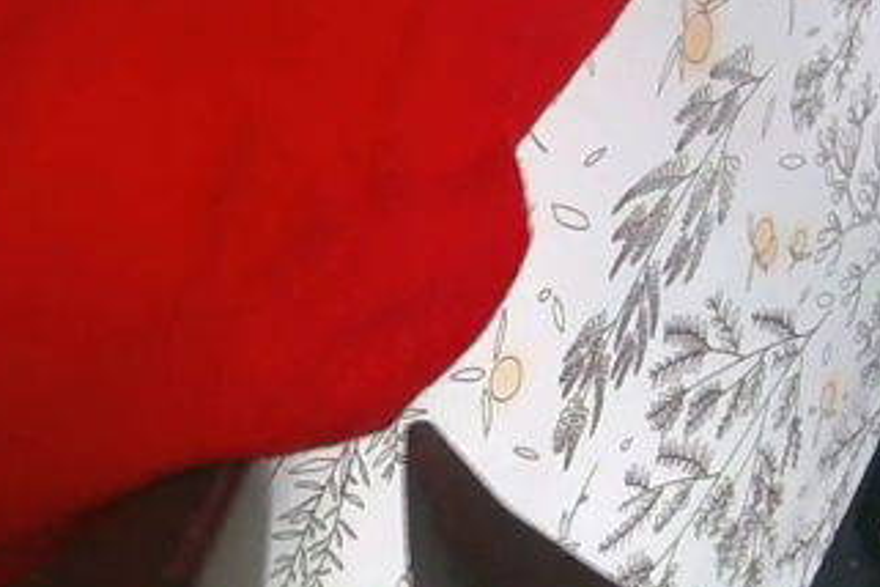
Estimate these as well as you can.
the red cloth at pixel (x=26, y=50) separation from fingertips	7 centimeters
